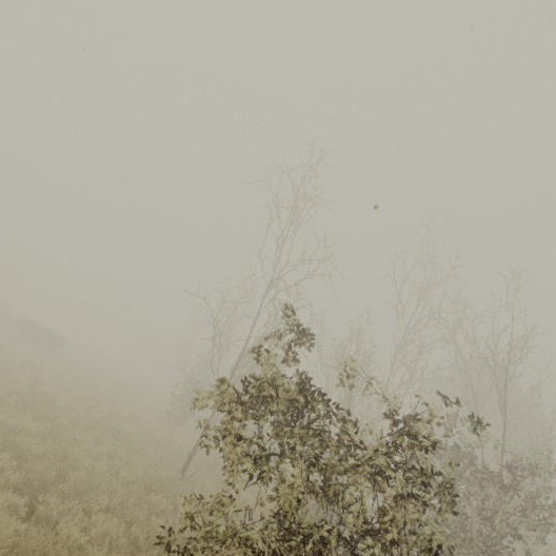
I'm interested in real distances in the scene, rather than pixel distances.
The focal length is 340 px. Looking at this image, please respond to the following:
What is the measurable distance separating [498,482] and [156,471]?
1083 cm

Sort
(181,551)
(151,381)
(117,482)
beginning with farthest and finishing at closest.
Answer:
(151,381)
(117,482)
(181,551)

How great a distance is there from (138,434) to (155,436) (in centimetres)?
77

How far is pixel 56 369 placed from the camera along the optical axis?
19783mm

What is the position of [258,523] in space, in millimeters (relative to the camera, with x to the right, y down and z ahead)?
(-203, 2725, 3881)

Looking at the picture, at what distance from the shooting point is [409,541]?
4.51 metres

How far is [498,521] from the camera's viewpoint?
886 cm

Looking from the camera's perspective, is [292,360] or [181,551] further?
[292,360]

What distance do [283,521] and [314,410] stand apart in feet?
5.02

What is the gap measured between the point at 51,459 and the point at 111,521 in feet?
9.16

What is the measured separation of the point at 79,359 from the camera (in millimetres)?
29761

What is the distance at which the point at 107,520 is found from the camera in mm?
7080

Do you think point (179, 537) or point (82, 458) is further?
point (82, 458)

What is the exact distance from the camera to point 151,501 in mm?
9068

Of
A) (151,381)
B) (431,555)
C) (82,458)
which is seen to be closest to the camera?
(431,555)

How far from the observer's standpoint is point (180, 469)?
1242cm

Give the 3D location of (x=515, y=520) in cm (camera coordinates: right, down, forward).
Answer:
(634, 644, 900)

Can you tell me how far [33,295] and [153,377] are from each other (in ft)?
85.1

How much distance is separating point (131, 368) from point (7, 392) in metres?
32.8

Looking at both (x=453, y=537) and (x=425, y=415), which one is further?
(x=425, y=415)
